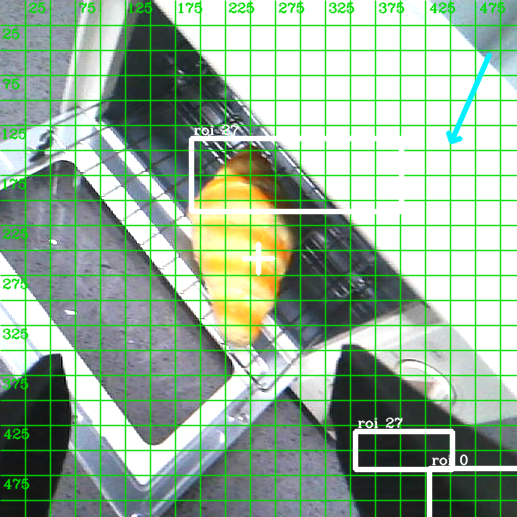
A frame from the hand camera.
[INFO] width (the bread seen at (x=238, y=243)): 71 mm.
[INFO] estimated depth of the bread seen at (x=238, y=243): 358 mm.
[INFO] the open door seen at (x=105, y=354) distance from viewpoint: 415 mm.
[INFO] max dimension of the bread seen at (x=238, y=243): 111 mm.
